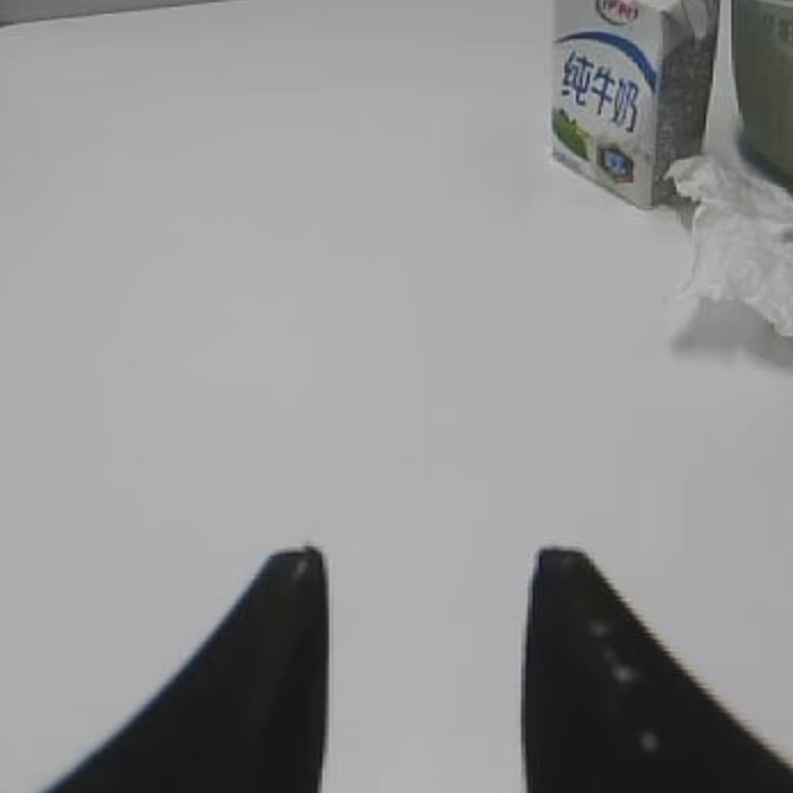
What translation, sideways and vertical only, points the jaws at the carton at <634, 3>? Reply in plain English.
94 millimeters to the right and 32 millimeters up.
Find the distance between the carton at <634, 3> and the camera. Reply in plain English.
Roughly 471 millimeters from the viewpoint.
